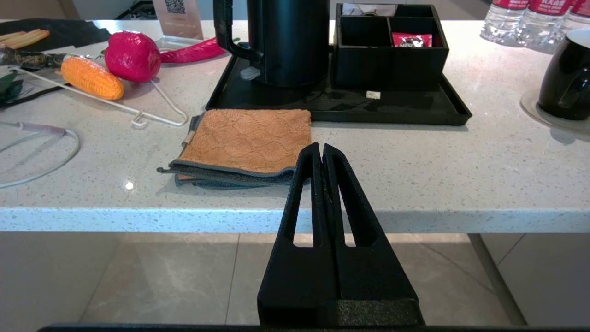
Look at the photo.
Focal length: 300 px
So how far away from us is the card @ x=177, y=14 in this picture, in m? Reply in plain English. The z-distance from the camera to the card @ x=177, y=14 is 0.601 m.
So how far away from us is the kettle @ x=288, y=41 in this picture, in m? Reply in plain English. The z-distance from the camera to the kettle @ x=288, y=41 is 0.429 m.
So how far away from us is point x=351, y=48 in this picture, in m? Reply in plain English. The z-distance from the camera to point x=351, y=48 is 0.452 m.
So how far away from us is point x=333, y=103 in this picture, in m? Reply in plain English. The z-distance from the camera to point x=333, y=103 is 0.450 m.
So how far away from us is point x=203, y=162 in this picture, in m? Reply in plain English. The z-distance from the camera to point x=203, y=162 is 0.314 m.
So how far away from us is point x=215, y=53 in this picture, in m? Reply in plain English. The z-distance from the camera to point x=215, y=53 is 0.564 m.
